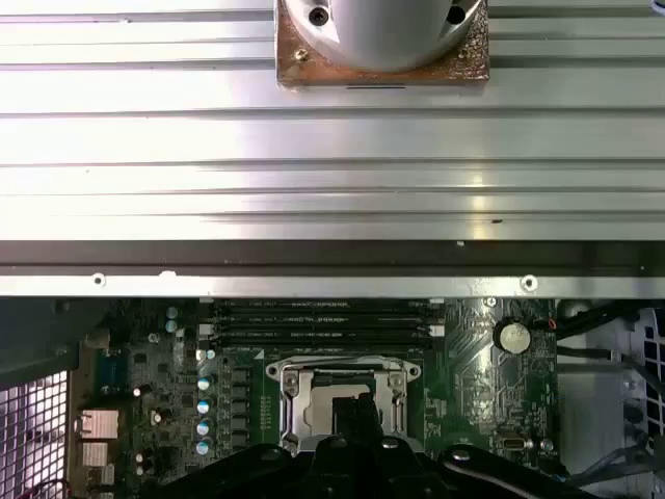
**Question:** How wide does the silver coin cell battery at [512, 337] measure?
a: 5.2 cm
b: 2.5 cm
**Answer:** b

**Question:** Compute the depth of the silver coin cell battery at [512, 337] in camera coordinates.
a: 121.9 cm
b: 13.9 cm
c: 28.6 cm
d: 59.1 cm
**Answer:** c

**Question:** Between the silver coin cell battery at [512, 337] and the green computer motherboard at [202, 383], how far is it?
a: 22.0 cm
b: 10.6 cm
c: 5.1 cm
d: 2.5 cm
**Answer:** a

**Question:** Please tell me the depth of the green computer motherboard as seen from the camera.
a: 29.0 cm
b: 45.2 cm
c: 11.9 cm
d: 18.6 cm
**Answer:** a

